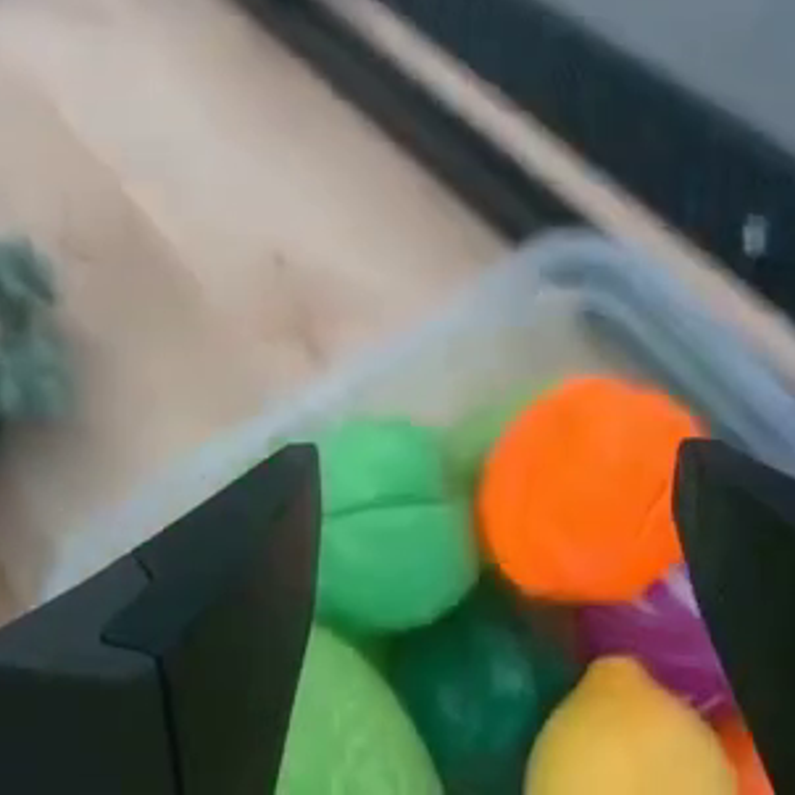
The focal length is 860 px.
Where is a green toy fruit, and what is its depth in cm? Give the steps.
Position in the image: (401, 556)
Opposite edges: (397, 419), (397, 630)
Apparent size = 630 - 419 = 211 px
Real size ~ 4.6 cm
Depth = focal length * real size / apparent size = 860 * 4.6 / 211 = 18.7 cm
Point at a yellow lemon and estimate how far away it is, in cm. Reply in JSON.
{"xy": [630, 743], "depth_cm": 16.6}
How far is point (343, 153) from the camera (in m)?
0.343
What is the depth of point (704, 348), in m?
0.209
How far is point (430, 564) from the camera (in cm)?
18.0
